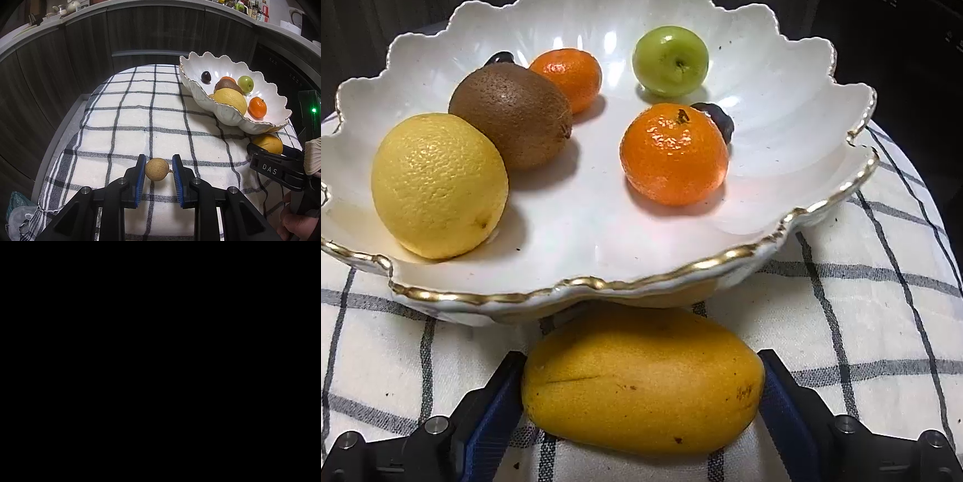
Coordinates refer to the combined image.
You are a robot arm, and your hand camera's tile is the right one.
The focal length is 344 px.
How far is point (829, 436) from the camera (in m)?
0.068
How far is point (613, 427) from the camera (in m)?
0.087
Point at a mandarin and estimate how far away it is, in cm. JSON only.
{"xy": [673, 153], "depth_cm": 13.2}
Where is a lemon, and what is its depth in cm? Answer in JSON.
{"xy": [439, 184], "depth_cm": 9.7}
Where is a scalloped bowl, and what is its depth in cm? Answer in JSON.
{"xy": [801, 62], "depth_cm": 16.3}
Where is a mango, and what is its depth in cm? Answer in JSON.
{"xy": [643, 388], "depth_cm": 8.7}
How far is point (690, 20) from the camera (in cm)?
21.4
